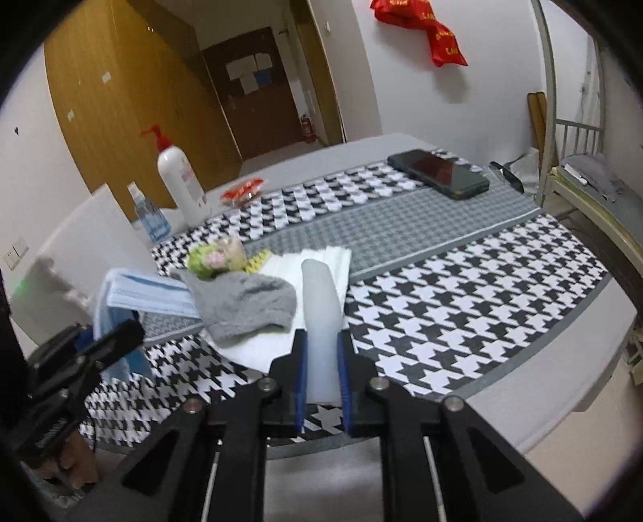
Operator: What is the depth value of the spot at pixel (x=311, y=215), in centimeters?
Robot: around 31.0 centimeters
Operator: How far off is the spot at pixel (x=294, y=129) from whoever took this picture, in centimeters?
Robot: around 332.8 centimeters
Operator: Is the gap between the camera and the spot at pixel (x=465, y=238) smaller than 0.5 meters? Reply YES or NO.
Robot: YES
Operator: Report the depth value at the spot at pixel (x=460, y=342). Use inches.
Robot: around 5.8 inches
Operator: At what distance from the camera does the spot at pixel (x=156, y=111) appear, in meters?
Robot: around 1.085 meters
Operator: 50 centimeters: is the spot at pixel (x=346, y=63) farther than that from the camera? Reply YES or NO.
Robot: YES
